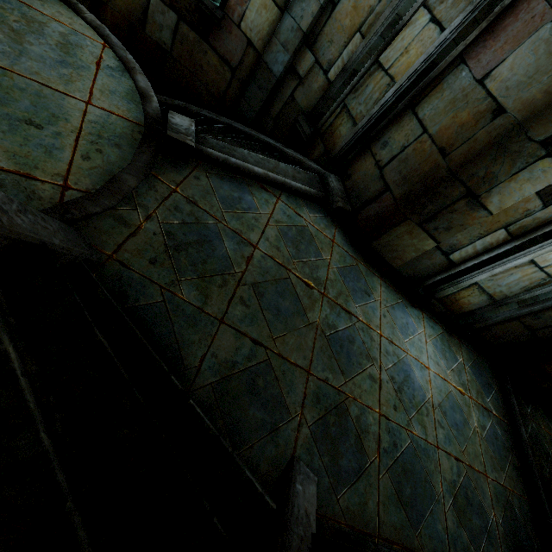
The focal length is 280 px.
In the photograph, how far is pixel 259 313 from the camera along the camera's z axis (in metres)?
2.50

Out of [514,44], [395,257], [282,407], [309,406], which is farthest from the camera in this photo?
[395,257]

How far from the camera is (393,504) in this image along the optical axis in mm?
2398

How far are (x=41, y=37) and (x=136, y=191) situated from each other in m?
1.74

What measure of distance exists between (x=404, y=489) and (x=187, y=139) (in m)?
3.86

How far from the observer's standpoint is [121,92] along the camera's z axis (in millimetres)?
2760

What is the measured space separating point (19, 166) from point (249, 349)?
2103mm

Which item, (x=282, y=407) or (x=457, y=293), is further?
(x=457, y=293)

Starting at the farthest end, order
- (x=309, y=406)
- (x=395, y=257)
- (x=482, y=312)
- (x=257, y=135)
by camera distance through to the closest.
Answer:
(x=257, y=135)
(x=482, y=312)
(x=395, y=257)
(x=309, y=406)

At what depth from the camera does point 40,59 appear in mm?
2398

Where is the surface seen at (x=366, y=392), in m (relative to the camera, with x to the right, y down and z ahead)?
(0.92, 1.19, 2.81)

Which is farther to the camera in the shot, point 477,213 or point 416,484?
point 477,213

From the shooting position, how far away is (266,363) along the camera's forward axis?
2314 mm

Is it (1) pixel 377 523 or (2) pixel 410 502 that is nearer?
(1) pixel 377 523

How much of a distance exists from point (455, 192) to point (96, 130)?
3.61m

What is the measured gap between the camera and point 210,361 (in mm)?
2049

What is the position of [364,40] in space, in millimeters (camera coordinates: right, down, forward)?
(1203, -3210, 3756)

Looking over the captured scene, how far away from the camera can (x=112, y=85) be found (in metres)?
2.74

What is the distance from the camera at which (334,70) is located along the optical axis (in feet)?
13.7

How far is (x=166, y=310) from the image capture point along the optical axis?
204cm

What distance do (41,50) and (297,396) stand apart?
3.77 metres

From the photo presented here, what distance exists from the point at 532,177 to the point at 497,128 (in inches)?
23.5

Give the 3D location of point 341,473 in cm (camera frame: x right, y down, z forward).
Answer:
(54, 161, 225)
